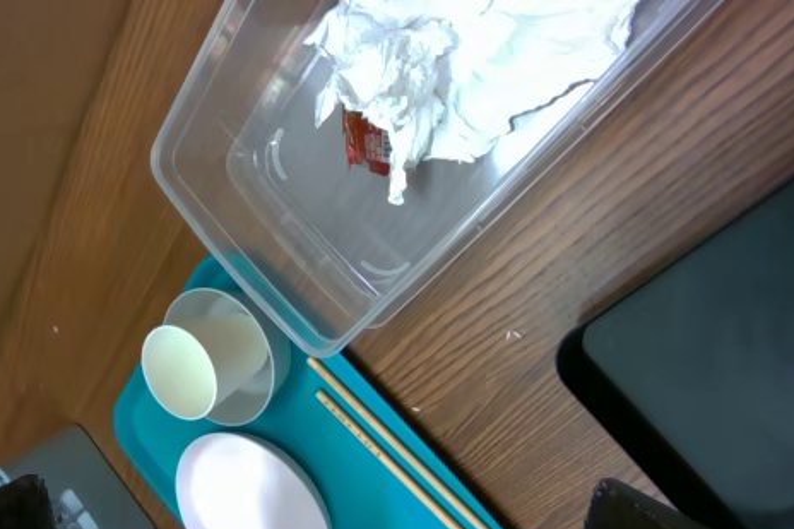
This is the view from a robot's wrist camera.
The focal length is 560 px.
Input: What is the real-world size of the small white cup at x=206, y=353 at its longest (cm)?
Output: 10.4 cm
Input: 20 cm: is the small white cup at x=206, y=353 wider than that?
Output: no
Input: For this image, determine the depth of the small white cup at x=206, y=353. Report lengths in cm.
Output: 41.0 cm
